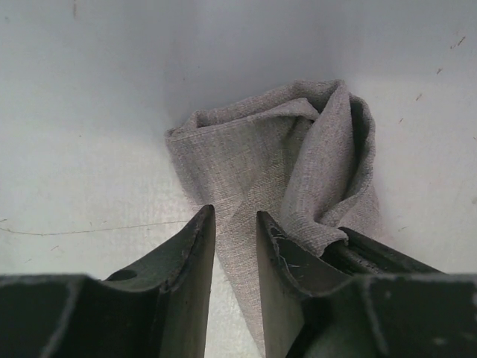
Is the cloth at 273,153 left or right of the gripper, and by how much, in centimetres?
Right: 1.9 centimetres
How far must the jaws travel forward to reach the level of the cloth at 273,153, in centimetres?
2.7 centimetres
